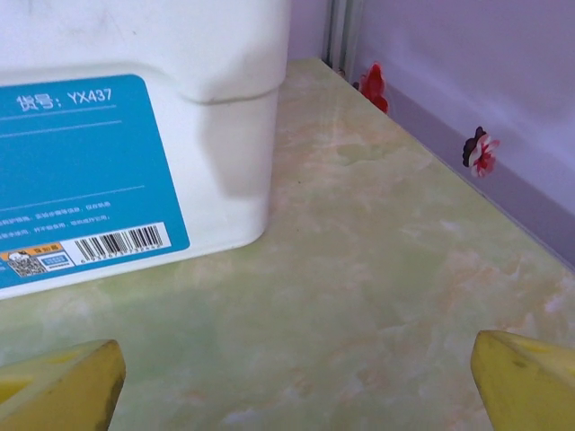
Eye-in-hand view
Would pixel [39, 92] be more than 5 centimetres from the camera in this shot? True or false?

True

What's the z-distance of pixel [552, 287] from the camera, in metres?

0.203 metres

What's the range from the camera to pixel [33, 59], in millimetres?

107 millimetres

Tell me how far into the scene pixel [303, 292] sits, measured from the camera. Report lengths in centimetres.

19.7 centimetres

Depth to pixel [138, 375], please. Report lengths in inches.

6.4 inches

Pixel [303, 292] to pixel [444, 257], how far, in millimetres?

93 millimetres

